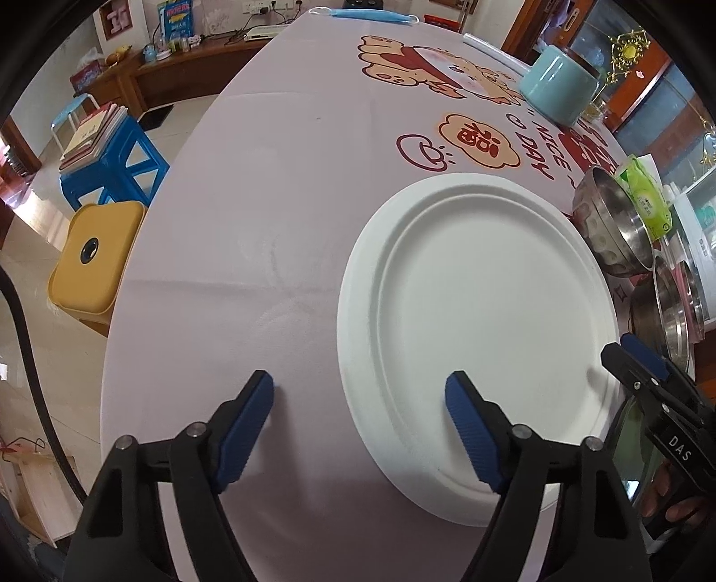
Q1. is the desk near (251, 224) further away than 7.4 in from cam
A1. Nope.

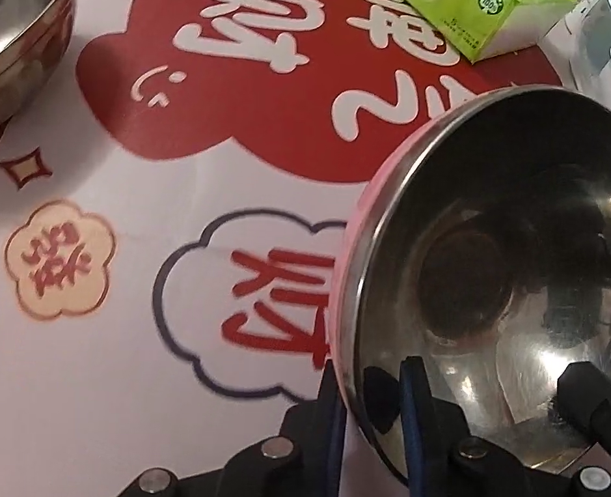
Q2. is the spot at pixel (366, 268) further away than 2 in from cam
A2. Yep.

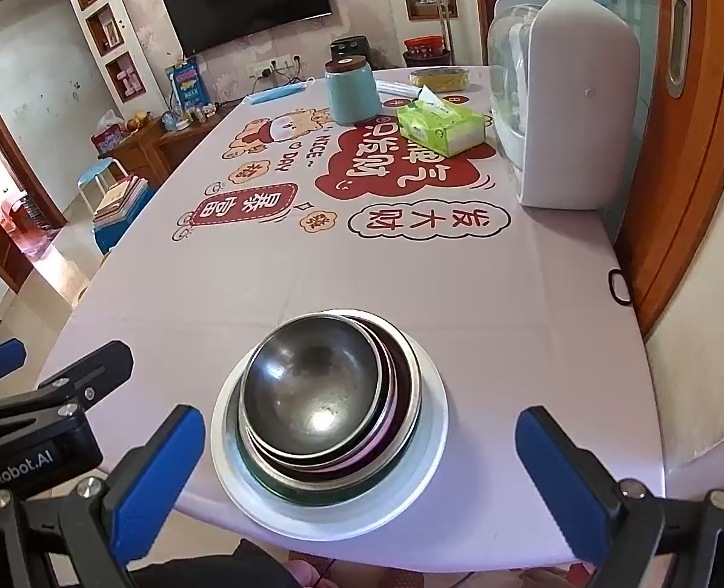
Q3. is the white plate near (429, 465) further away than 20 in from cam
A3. Nope.

